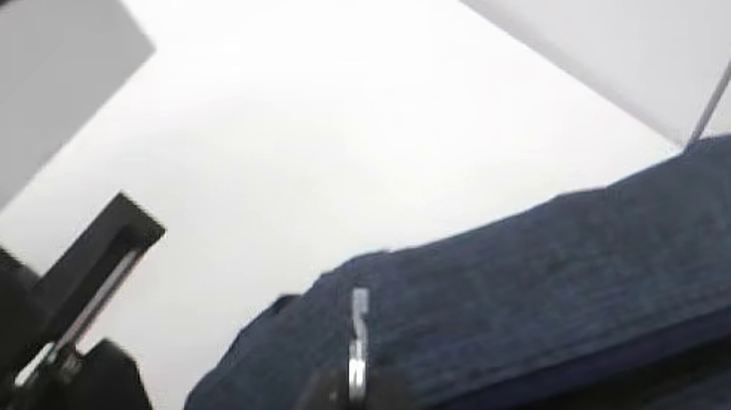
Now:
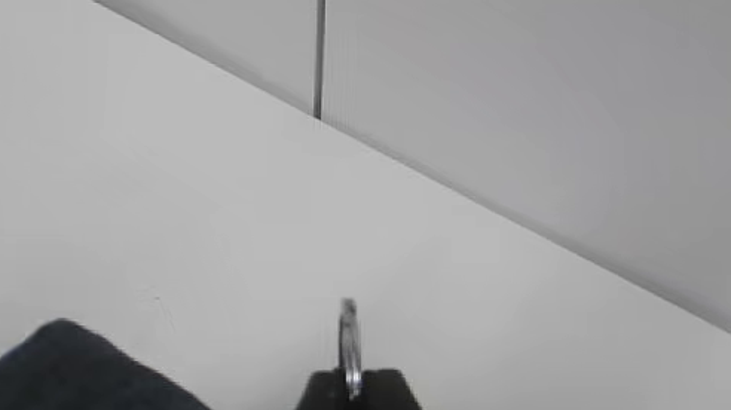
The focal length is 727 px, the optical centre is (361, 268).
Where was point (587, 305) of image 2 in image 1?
out of view
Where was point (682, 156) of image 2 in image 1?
out of view
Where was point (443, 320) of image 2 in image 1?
out of view
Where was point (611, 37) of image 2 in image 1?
out of view
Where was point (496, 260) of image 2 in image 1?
out of view
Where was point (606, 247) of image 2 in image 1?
out of view
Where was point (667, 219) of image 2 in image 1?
out of view
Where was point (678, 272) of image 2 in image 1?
out of view
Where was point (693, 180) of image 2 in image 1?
out of view
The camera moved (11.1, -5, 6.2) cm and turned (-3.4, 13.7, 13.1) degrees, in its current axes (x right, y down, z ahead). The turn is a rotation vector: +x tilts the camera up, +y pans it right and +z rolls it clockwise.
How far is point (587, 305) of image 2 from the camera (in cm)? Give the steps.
In image 1: out of view, so can't triangulate
Depth: about 38.5 cm
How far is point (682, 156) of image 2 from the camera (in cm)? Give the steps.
In image 1: out of view, so can't triangulate
Depth: about 34.2 cm
